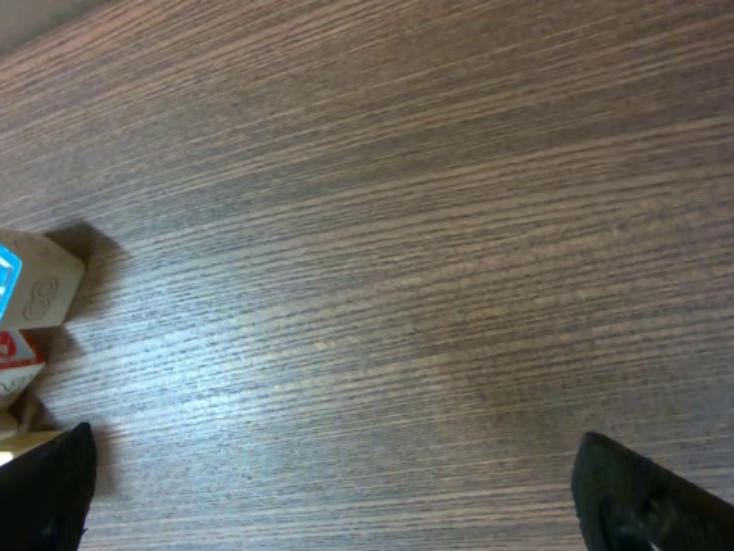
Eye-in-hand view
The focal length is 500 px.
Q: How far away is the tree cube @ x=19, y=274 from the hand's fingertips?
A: 0.145 metres.
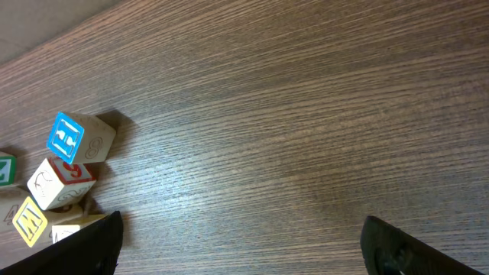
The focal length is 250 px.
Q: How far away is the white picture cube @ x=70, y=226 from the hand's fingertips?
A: 0.151 metres.
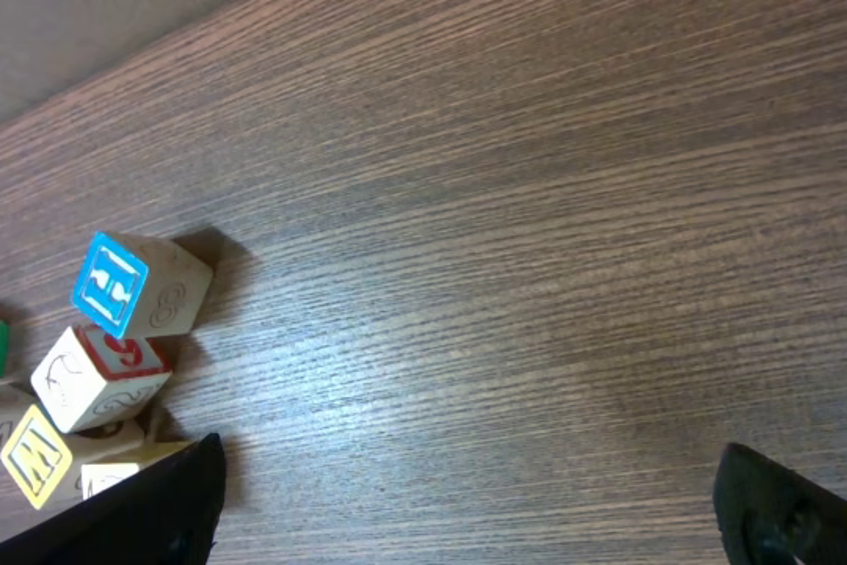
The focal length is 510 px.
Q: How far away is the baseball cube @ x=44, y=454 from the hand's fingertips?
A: 0.187 metres.
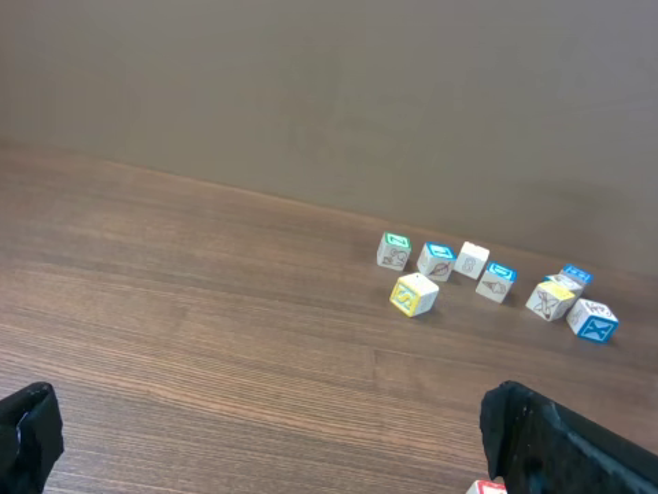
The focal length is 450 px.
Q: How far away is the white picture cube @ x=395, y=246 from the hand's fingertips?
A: 0.424 metres.
